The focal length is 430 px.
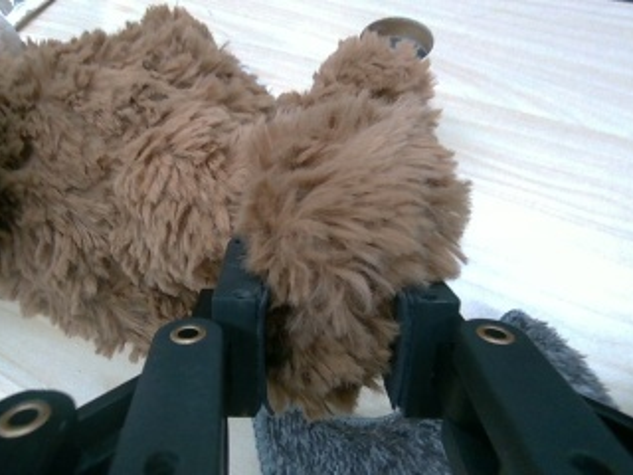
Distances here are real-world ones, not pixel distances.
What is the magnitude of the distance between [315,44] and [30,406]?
29.6cm

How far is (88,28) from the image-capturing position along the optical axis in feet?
1.064

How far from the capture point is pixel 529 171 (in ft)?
0.811

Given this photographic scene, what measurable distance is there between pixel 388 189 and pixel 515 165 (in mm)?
187

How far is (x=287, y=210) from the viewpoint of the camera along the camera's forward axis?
9.1 cm

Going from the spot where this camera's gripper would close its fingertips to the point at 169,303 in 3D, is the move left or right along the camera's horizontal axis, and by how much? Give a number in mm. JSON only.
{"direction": "left", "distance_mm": 48}

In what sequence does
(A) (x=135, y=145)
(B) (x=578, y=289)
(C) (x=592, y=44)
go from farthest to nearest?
(C) (x=592, y=44), (B) (x=578, y=289), (A) (x=135, y=145)

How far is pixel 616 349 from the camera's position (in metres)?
0.202

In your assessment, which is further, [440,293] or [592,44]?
[592,44]

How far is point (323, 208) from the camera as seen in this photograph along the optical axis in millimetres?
89

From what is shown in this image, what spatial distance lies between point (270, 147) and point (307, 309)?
0.042 meters

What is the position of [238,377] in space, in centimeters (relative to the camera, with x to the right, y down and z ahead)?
(-1.5, 2.7, 8.2)

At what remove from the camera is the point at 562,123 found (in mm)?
262

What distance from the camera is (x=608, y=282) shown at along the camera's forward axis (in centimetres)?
21.6

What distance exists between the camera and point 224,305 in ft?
0.262

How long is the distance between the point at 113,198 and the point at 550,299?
0.197 meters

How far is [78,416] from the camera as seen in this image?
0.059 meters

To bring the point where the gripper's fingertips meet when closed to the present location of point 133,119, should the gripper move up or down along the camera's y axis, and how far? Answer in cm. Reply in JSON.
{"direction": "up", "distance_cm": 4.6}

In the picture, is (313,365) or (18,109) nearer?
(313,365)

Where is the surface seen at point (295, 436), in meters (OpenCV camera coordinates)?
(-0.009, 0.080, 0.172)

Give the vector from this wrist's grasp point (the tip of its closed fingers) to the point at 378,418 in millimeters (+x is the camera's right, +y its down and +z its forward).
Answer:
(27, 69, 69)

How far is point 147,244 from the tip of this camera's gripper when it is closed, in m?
0.055

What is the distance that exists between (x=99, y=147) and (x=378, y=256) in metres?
0.105

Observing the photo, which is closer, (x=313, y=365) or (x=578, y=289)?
(x=313, y=365)

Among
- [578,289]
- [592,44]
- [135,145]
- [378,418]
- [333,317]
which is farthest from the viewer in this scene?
[592,44]

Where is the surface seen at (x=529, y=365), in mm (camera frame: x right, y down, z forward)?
(33, 20, 69)

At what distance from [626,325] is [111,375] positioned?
0.787ft
